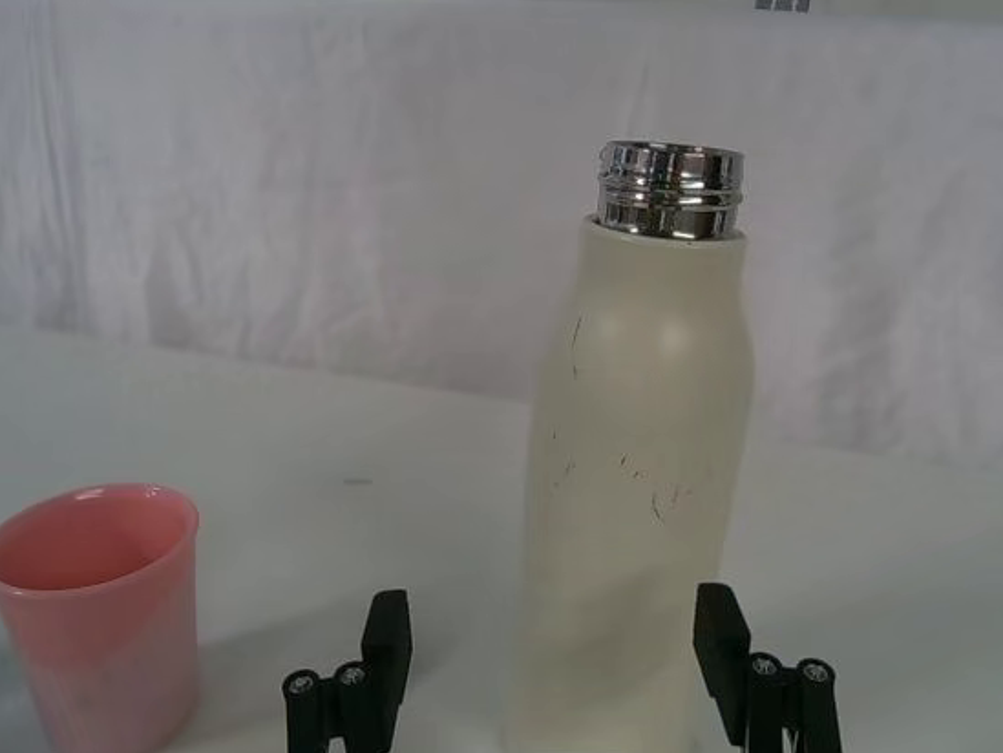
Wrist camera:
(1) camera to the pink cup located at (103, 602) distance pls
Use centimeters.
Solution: 23.1 centimeters, roughly.
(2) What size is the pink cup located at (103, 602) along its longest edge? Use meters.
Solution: 0.100 meters end to end.
